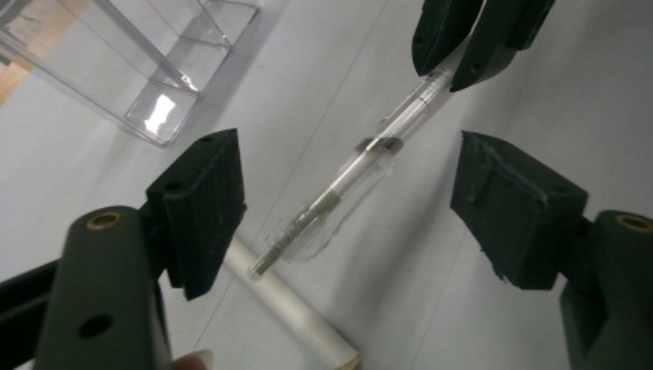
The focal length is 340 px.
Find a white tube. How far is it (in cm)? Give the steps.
Pixel: (327, 344)
Edge pixels: (278, 319), (299, 298)
Size in pixels = √((299 − 278)² + (319 − 298)²) = 30 px
Actual size ≈ 1.3 cm
Distance from the camera = focal length × actual size / size in pixels = 340 × 1.3 / 30 = 14.7 cm
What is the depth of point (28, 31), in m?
0.139
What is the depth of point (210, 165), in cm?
8.7
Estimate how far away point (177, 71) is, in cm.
20.5
